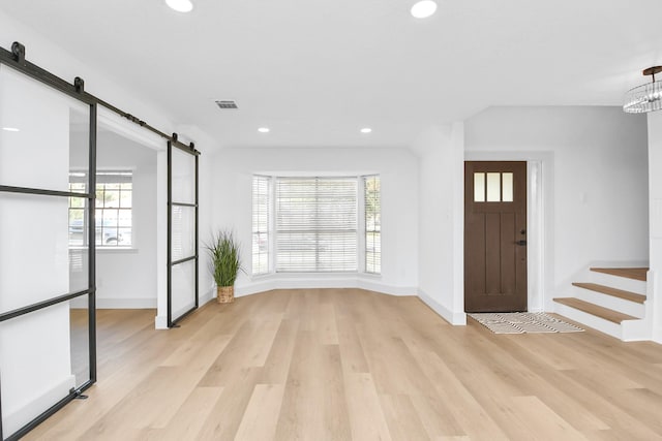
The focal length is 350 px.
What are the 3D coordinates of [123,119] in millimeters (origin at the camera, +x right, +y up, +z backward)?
(-1901, 929, -3223)

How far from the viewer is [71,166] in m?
2.90

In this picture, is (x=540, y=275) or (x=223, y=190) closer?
(x=540, y=275)

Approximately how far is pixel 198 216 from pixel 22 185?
284cm

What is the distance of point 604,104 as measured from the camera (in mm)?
3797

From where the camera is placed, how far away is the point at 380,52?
2500 mm

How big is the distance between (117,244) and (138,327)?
1.52 metres

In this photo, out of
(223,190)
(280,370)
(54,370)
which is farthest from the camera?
(223,190)

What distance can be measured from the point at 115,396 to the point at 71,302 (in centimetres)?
81

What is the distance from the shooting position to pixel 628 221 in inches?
186

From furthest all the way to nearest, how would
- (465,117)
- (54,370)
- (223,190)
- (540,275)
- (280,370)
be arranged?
(223,190) > (540,275) > (465,117) > (280,370) > (54,370)

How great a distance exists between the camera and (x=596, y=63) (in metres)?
2.74

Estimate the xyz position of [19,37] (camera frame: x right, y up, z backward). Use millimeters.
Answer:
(-1885, 1106, -2125)

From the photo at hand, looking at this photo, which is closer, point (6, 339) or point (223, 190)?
point (6, 339)

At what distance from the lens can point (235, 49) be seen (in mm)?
2465

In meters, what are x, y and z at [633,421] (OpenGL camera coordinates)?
(1.87, -1.24, -2.17)

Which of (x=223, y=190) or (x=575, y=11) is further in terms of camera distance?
(x=223, y=190)

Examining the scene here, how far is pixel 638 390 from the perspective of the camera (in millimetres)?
2562

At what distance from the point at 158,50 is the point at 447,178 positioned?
3.39 m

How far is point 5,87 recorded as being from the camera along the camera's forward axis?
1.98m

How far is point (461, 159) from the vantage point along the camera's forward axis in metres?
4.25

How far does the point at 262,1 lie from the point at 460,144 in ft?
10.0

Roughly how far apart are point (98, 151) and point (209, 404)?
13.7 ft
